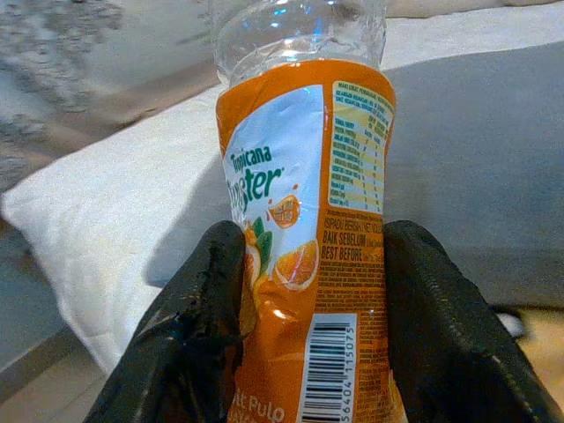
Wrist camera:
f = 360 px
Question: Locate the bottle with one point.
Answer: (304, 202)

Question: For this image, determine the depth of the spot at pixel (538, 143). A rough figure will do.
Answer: From the viewpoint of this photo, the spot at pixel (538, 143) is 17 centimetres away.

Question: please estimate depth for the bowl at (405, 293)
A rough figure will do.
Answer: There isn't a bowl in this view.

